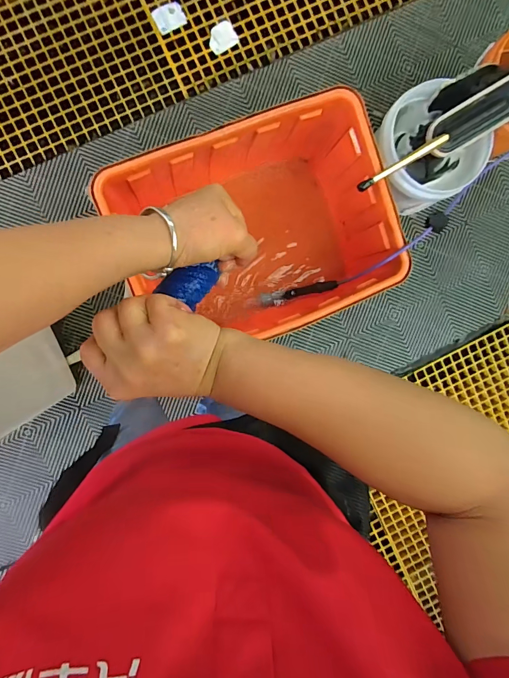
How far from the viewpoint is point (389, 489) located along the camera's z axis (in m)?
0.251

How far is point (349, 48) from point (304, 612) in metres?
1.658

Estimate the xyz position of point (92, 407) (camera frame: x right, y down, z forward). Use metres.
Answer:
(-0.577, 0.242, 1.273)

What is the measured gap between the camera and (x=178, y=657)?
0.163 metres

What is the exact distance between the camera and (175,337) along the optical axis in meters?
0.243

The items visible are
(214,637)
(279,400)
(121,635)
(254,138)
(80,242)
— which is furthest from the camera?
(254,138)

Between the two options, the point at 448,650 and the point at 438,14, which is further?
the point at 438,14

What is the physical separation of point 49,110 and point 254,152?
72.3 centimetres

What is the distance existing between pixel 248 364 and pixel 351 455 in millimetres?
96

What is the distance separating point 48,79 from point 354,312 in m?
1.332

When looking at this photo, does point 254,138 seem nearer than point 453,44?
Yes

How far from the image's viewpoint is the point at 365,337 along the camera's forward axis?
1.417 m

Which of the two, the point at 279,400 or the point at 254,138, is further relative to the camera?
the point at 254,138

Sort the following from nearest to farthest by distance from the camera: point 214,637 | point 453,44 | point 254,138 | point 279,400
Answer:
point 214,637
point 279,400
point 254,138
point 453,44

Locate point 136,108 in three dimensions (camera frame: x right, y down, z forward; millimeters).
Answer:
(-410, -796, 1249)

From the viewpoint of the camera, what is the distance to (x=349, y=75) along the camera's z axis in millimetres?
1324

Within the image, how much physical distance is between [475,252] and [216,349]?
1.493 m

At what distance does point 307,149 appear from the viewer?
1177mm

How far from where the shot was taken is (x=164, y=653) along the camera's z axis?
16.0 cm

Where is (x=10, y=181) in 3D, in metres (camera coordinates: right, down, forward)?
(-0.839, -0.538, 1.215)

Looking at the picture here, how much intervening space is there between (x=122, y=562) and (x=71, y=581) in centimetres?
2.7

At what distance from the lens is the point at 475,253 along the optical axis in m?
1.450

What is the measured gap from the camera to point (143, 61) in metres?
1.237
